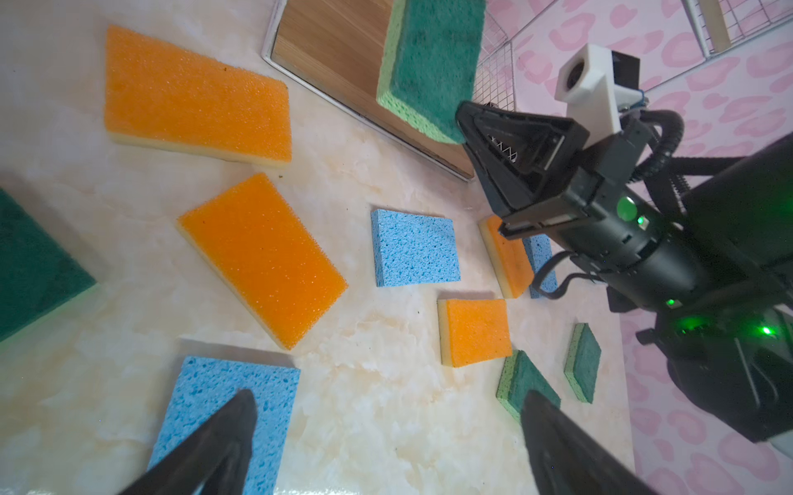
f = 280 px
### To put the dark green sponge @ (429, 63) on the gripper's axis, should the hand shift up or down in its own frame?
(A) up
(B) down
A

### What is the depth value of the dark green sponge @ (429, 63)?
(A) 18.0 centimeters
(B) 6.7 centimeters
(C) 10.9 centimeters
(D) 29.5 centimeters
A

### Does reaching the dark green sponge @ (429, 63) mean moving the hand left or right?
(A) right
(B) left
A

